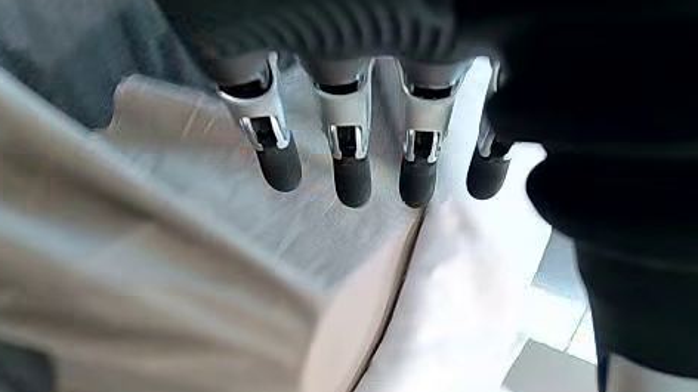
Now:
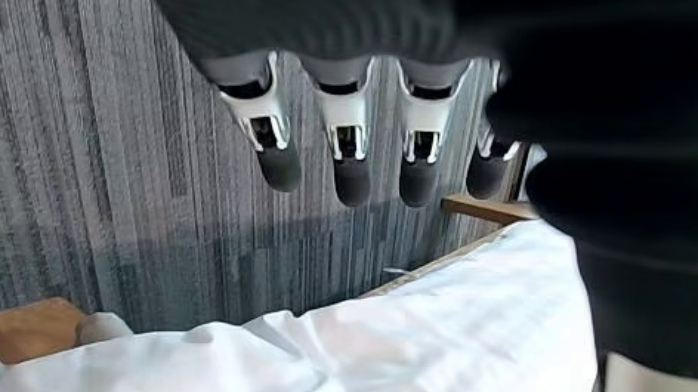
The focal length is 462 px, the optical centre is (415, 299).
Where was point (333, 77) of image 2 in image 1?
on the gripper
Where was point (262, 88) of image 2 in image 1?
on the gripper
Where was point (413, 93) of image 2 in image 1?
on the gripper
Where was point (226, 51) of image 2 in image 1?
on the gripper
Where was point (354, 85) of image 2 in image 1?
on the gripper
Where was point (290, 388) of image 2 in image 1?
hidden
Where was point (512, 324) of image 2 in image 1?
hidden
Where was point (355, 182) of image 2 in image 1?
on the gripper
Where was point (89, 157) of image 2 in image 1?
out of view
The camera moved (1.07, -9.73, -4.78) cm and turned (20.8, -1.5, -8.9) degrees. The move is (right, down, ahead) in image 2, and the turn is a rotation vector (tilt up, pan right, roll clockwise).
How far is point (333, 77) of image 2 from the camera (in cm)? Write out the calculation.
Match in image 1: it moves with the camera, so can't triangulate
Depth ≈ 12.3 cm
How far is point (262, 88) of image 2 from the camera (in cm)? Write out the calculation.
Match in image 1: it moves with the camera, so can't triangulate
Depth ≈ 12.5 cm
